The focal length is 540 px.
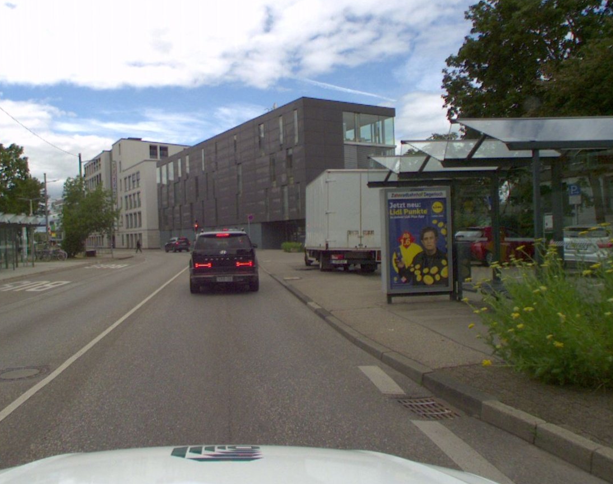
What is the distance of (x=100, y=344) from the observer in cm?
755

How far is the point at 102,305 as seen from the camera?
40.1ft

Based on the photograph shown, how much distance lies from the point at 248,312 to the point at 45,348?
420 centimetres

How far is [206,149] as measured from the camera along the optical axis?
64949mm

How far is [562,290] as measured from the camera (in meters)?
6.14

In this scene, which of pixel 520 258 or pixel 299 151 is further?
pixel 299 151

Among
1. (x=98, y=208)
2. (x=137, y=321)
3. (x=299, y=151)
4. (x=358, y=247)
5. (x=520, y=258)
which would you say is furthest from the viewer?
(x=299, y=151)

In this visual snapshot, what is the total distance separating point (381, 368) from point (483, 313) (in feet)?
4.30

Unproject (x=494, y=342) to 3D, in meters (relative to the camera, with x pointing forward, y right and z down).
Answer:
(6.13, 1.87, 1.04)

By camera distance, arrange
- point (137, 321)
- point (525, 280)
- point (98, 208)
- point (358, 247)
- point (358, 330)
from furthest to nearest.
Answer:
1. point (98, 208)
2. point (358, 247)
3. point (137, 321)
4. point (358, 330)
5. point (525, 280)

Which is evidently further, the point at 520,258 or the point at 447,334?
the point at 447,334

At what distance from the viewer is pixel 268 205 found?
53.5 metres

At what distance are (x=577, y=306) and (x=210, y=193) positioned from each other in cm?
6048

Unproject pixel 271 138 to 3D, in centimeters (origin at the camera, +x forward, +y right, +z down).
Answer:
(5226, -380, -981)

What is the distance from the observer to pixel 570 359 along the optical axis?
17.4ft

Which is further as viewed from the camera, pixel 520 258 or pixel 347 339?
pixel 347 339

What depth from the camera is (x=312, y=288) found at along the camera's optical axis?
14.4m

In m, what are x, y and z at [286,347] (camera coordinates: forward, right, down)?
(7.49, -0.34, 1.42)

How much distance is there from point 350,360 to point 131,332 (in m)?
3.73

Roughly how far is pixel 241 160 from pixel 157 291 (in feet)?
144

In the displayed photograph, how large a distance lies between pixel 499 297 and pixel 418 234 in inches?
202

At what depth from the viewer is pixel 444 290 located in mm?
11280

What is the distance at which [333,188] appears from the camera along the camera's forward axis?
1825 cm
